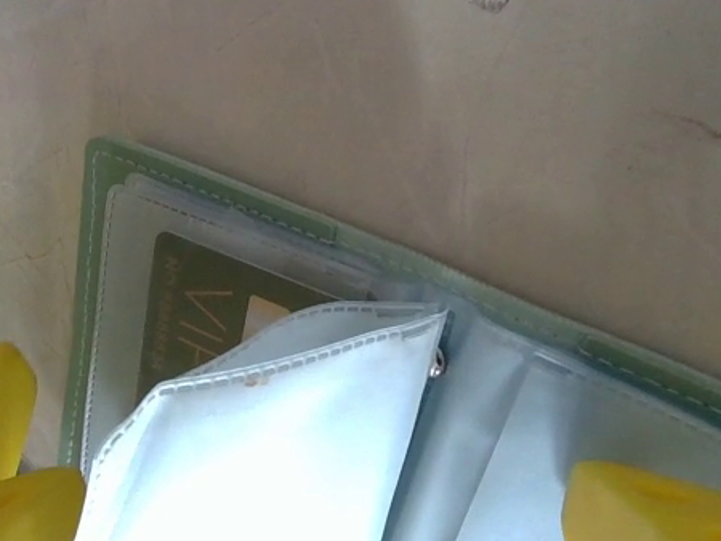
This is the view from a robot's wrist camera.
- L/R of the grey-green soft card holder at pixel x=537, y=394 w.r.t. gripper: right
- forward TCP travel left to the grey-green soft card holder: 11 millimetres
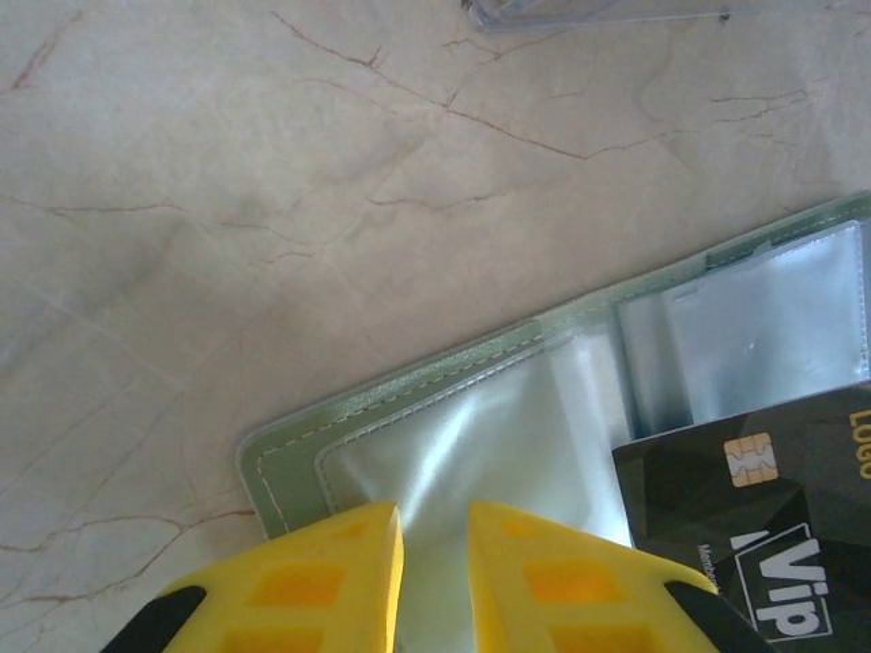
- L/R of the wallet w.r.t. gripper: right
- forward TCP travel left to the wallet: 18 millimetres
